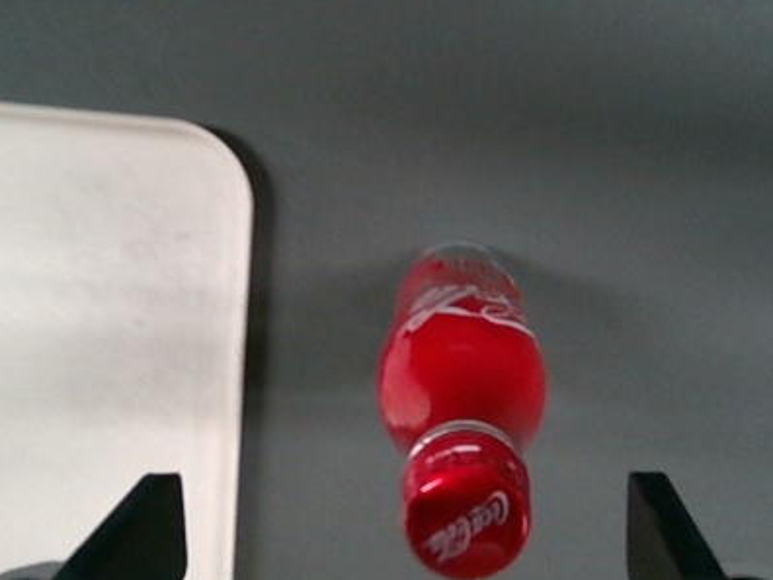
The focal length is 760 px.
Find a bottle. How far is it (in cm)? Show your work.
Position in the image: (463, 364)
Opposite edges: (381, 412), (541, 412)
Size in pixels = 541 − 381 = 160 px
Physical size ≈ 4.5 cm
Distance = focal length × physical size ÷ size in pixels = 760 × 4.5 ÷ 160 = 21.4 cm
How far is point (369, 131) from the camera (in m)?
0.325
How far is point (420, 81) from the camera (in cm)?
32.2
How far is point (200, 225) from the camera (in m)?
0.329
